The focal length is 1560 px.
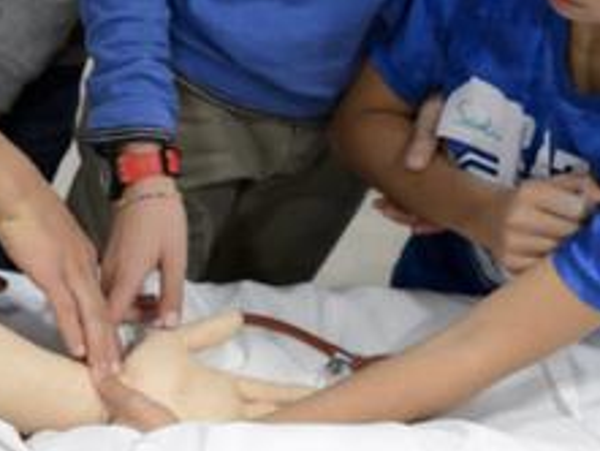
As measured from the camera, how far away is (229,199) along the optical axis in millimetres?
1710

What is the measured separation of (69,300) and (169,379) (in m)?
0.12

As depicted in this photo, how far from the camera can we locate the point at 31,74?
5.32 feet

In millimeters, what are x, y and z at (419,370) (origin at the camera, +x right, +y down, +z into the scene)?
(102, 130, 1426)

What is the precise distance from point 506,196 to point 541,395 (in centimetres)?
21

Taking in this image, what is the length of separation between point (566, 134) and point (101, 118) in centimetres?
40

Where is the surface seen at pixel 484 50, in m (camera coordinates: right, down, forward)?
(0.16, -0.15, 1.43)

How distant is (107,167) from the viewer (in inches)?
58.5

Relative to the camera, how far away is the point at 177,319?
1.51 metres

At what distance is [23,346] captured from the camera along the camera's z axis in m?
1.41

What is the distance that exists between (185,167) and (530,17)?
39cm

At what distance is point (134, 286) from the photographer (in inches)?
57.7

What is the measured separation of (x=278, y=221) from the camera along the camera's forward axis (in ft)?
5.91

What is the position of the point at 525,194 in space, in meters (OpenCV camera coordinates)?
(0.19, -0.03, 1.38)

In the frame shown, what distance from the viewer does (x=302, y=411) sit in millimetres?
1431

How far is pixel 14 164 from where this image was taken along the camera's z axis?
140cm
